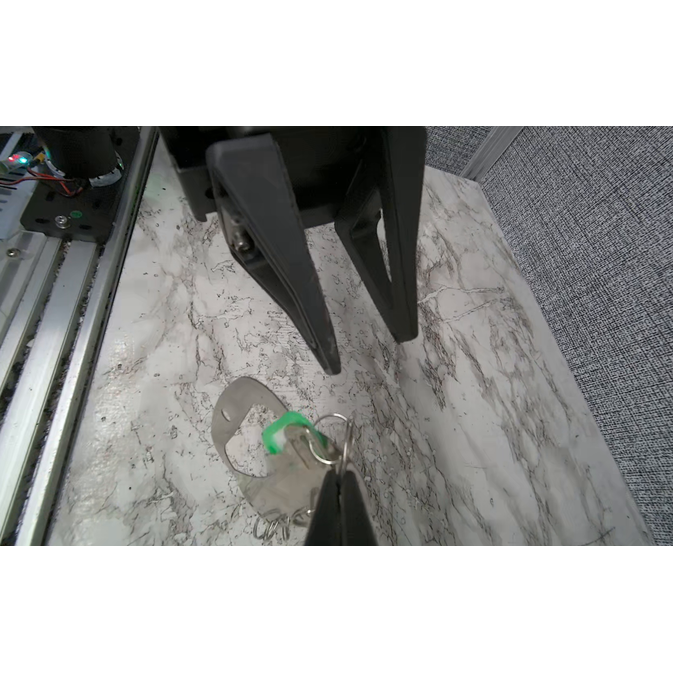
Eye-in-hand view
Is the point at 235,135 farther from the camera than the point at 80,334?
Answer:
nope
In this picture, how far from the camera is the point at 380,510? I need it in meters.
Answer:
approx. 0.285 meters
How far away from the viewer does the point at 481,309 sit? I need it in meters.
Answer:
approx. 0.484 meters
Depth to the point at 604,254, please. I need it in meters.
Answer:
approx. 0.492 meters
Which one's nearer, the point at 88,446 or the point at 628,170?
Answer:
the point at 88,446
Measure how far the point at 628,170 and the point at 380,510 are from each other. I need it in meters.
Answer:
approx. 0.669 meters
